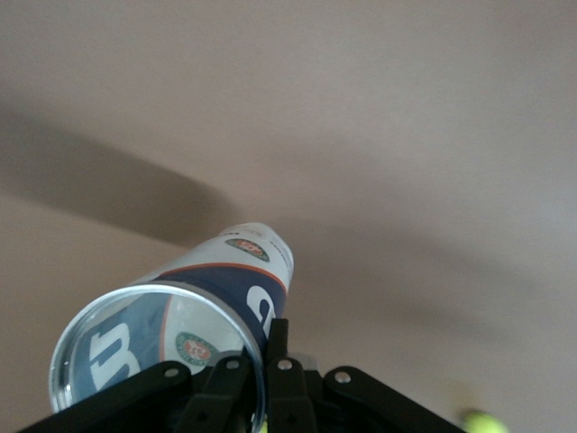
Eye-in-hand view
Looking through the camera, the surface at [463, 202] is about 458 millimetres away.
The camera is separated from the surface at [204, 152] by 352 millimetres.
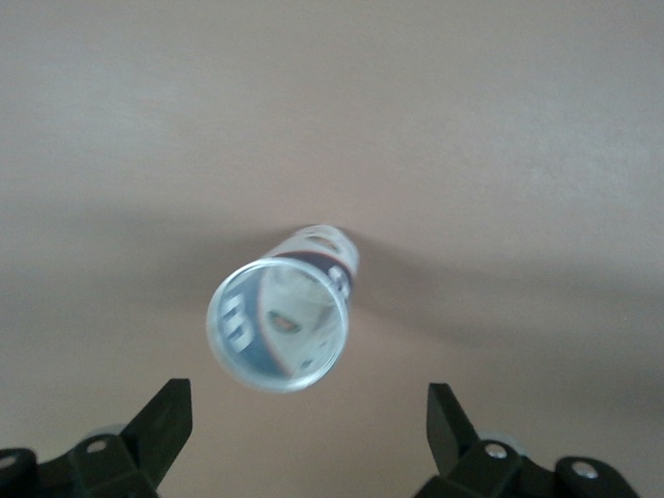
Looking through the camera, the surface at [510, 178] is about 404 millimetres away.
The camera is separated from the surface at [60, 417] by 473 millimetres.
